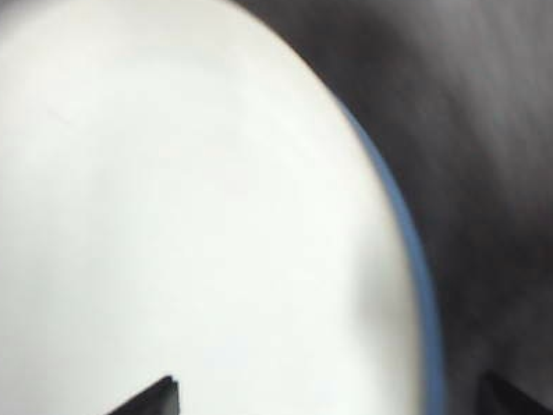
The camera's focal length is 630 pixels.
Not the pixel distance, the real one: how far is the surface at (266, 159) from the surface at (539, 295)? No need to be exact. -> 81 mm.
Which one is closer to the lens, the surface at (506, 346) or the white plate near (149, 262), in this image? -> The surface at (506, 346).
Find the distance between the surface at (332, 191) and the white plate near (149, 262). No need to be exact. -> 79 mm.
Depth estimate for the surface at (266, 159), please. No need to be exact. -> 178 mm.
